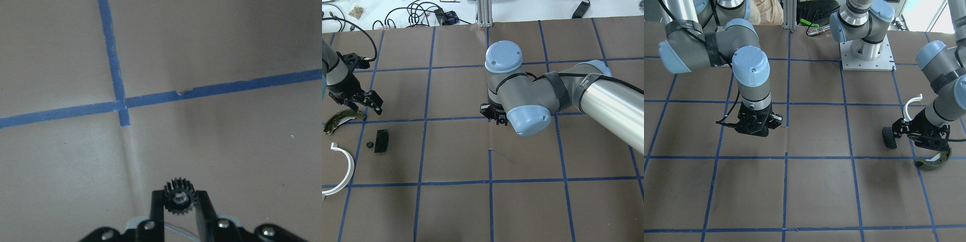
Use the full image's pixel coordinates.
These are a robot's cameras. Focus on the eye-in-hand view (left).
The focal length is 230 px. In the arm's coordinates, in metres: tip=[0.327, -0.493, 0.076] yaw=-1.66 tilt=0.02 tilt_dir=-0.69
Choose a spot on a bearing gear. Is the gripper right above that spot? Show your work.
Bearing gear: pixel (178, 194)
Spot straight below the gripper: (179, 205)
Gap right in the picture ≈ -0.001 m
Gap up in the picture ≈ 0.011 m
Picture right, in the arm's axes = (cos(yaw), sin(yaw)) = (cos(-1.66), sin(-1.66)) = (-0.089, -0.996)
Picture up, in the arm's axes = (-sin(yaw), cos(yaw)) = (0.996, -0.089)
Move = gap right · picture right + gap up · picture up = -0.001 · (-0.089, -0.996) + 0.011 · (0.996, -0.089) = (0.011, 0.000) m
Target = tip + move = (0.327, -0.493) + (0.011, 0.000) = (0.338, -0.493) m
Length of the move = √(0.011² + 0.000²) = 0.011 m
Lined up (within 0.02 m)? 0.011 < 0.02, so yes
